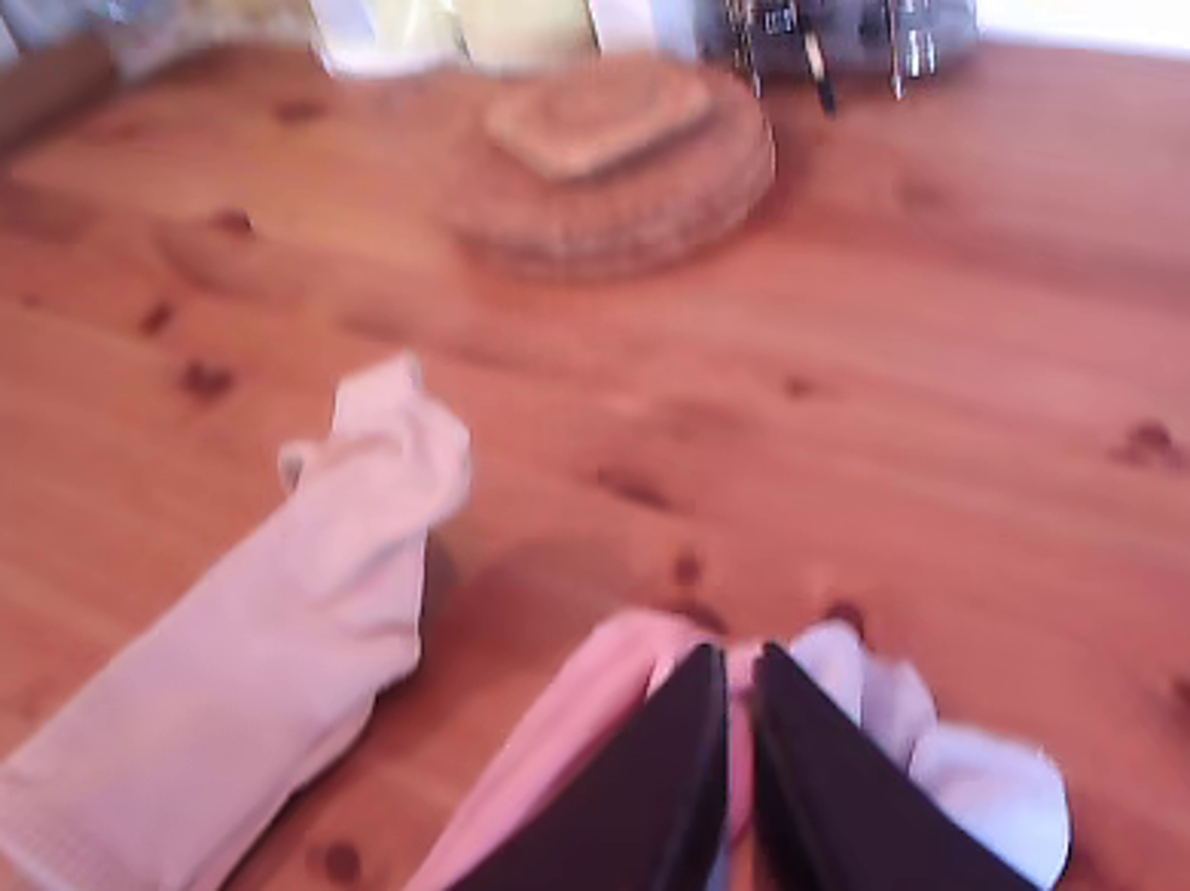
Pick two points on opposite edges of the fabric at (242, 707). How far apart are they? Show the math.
Actual size ≈ 7.5 cm
Opposite edges: (154, 627), (314, 773)
Size in pixels = √((314 - 154)² + (773 - 627)²) = 217 px
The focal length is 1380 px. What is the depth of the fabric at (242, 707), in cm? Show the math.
Distance from the camera = focal length · actual size / size in pixels = 1380 · 7.5 / 217 = 47.7 cm
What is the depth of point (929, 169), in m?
0.717
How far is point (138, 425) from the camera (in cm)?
65.2
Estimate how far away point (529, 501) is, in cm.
56.6
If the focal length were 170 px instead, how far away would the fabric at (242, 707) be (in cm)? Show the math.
Distance from the camera = focal length · actual size / size in pixels = 170 · 7.5 / 217 = 5.9 cm
